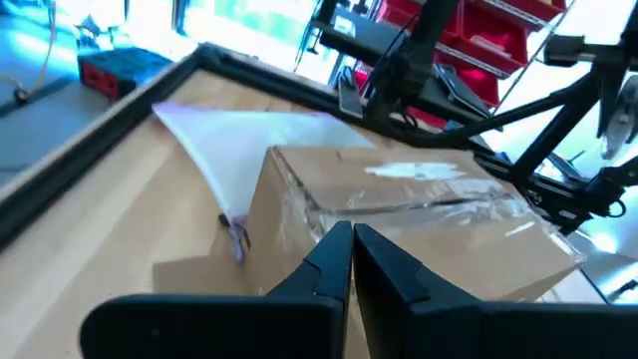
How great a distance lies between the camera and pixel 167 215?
0.320 m

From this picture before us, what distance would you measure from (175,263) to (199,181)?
11.3 centimetres

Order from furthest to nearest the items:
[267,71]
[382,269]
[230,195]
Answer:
1. [267,71]
2. [230,195]
3. [382,269]

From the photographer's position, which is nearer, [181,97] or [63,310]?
[63,310]

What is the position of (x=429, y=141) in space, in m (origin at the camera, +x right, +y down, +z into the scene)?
(0.223, -0.086, 0.671)

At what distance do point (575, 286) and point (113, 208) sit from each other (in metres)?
0.645

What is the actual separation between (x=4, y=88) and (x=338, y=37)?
183.3 centimetres

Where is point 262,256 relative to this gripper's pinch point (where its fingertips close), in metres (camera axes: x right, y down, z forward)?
(-0.058, 0.041, 0.149)

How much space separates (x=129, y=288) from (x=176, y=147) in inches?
7.81

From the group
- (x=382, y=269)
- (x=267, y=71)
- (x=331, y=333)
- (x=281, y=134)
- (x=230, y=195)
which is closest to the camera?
(x=331, y=333)

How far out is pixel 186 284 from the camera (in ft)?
0.896

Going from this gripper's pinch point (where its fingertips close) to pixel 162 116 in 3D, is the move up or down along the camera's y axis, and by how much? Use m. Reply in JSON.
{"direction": "up", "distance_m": 0.104}

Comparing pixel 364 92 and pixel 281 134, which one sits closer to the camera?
pixel 281 134

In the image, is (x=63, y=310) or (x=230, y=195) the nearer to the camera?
(x=63, y=310)

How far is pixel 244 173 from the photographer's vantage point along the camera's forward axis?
371 millimetres

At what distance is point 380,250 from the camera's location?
0.264ft

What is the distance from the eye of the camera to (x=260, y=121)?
1.526ft

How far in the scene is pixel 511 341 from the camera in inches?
1.38

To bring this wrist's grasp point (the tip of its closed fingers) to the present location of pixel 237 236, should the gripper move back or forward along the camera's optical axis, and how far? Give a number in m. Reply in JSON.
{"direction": "forward", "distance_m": 0.205}

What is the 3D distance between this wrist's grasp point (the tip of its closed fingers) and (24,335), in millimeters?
240

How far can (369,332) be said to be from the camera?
0.268 feet

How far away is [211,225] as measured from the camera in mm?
330

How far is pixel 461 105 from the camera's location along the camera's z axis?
1.083 meters

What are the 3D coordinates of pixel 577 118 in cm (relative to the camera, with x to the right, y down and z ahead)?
(47.3, -11.9, 59.0)

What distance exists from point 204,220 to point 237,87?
349 millimetres

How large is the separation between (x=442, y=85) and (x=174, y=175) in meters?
1.113

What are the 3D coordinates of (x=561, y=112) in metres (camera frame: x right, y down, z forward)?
(0.452, -0.132, 0.602)
